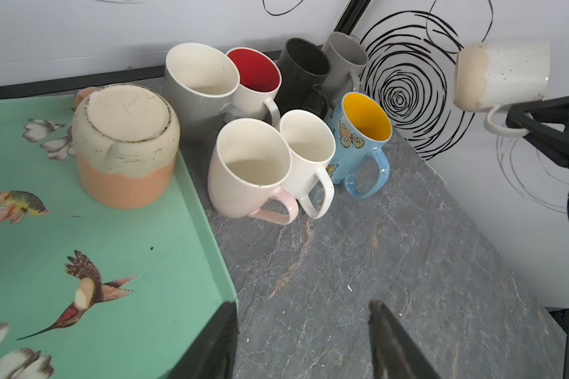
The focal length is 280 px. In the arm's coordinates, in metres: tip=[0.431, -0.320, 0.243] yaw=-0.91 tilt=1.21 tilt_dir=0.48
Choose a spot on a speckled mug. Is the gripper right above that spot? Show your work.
Speckled mug: at (502, 76)
Spot straight below the gripper: (195, 370)
Offset right in the picture ≈ 0.246 m
Offset up in the picture ≈ 0.247 m
Picture right, in the arm's axes = (cos(yaw), sin(yaw)) = (cos(-0.91), sin(-0.91)) = (0.614, -0.790)
Picture up, in the arm's axes = (-sin(yaw), cos(yaw)) = (0.790, 0.614)
Move = offset right × picture right + offset up × picture up = 0.246 × (0.614, -0.790) + 0.247 × (0.790, 0.614) = (0.346, -0.043) m
Target = tip + move = (0.431, -0.320) + (0.346, -0.043) = (0.777, -0.363) m
Length of the move = √(0.346² + (-0.043)²) = 0.349 m
Lined up (within 0.02 m)? 0.349 ≥ 0.02, so no
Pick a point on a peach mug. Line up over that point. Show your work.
Peach mug: at (126, 153)
Spot straight below the gripper: (195, 370)
Offset right in the picture ≈ -0.103 m
Offset up in the picture ≈ 0.133 m
Picture right, in the arm's axes = (cos(yaw), sin(yaw)) = (cos(-0.91), sin(-0.91)) = (0.614, -0.790)
Picture up, in the arm's axes = (-sin(yaw), cos(yaw)) = (0.790, 0.614)
Move = offset right × picture right + offset up × picture up = -0.103 × (0.614, -0.790) + 0.133 × (0.790, 0.614) = (0.042, 0.163) m
Target = tip + move = (0.431, -0.320) + (0.042, 0.163) = (0.473, -0.157) m
Length of the move = √(0.042² + 0.163²) = 0.168 m
Lined up already (within 0.02 m)? 0.168 ≥ 0.02, so no
